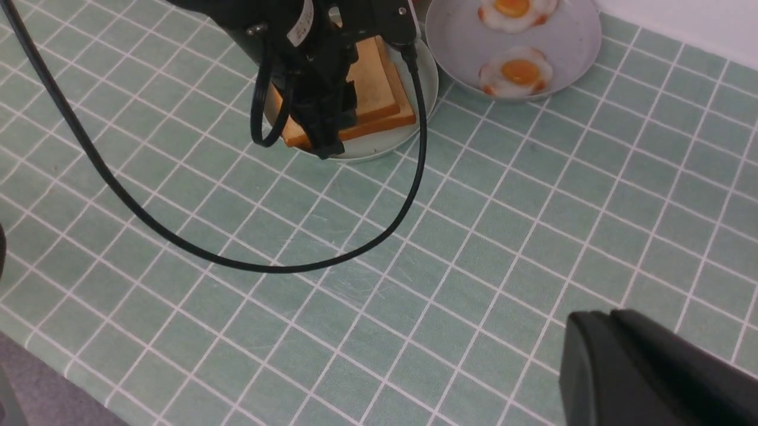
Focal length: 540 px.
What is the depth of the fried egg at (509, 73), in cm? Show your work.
Actual size ≈ 8.1 cm
Endpoints: (479, 81), (550, 64)
Size in the image = √((550 - 479)² + (81 - 64)²) = 73 px
Distance from the camera = focal length · actual size / size in the image = 540 · 8.1 / 73 = 59.9 cm
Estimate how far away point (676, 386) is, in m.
0.086
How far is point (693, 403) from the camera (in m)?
0.082
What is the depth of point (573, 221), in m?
0.512
